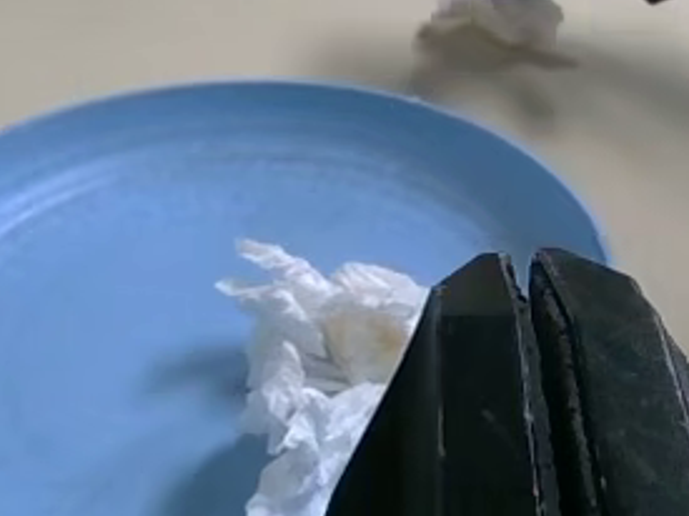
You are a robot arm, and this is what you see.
Input: which one is more distant the spot at pixel x=329, y=259 or the spot at pixel x=284, y=301
Reply in plain English.
Output: The spot at pixel x=329, y=259 is the farther one.
Input: the depth at the spot at pixel x=647, y=111? Reply in plain English.
Output: Close to 389 mm.
Input: distance camera the spot at pixel x=6, y=141
Reply in plain English.
Output: 299 mm, roughly.
Input: What's the distance from my viewpoint to the spot at pixel x=449, y=319? Reply in plain English.
Output: It's 77 mm away.
Input: Using depth, how far is the spot at pixel x=449, y=319 from the spot at pixel x=284, y=301? Reply in plain English.
Output: I'd say 146 mm.
